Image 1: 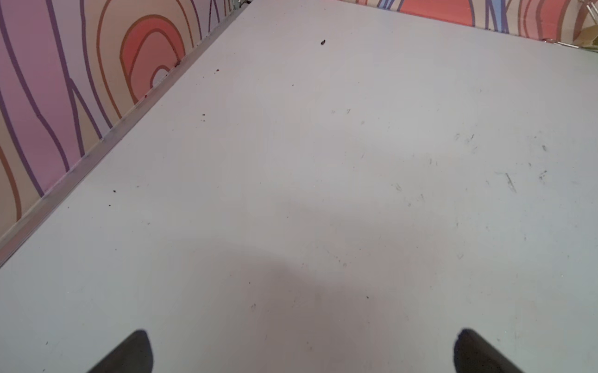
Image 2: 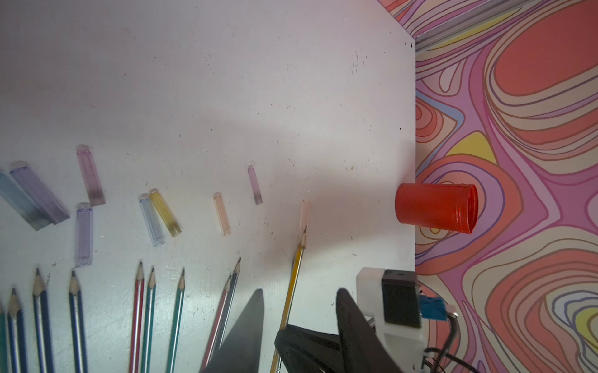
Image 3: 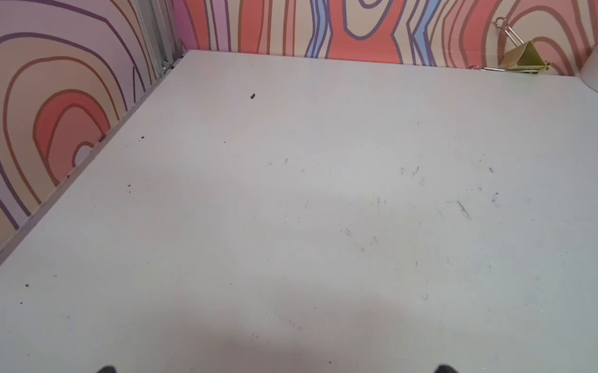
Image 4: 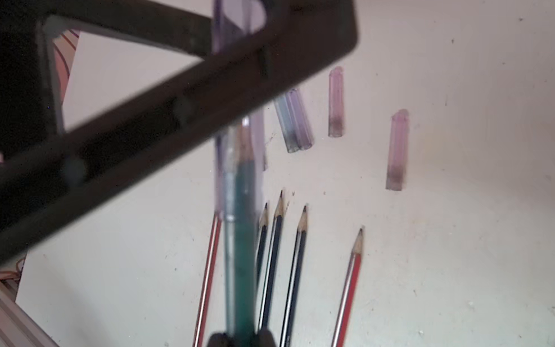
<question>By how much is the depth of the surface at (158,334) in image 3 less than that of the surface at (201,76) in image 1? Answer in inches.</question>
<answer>5.4</answer>
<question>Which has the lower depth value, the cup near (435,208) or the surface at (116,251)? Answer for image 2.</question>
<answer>surface at (116,251)</answer>
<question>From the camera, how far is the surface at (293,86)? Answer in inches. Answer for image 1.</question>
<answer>11.8</answer>
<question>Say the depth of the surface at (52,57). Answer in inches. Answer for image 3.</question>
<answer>11.6</answer>
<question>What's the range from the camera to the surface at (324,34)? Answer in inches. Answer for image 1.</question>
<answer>13.7</answer>
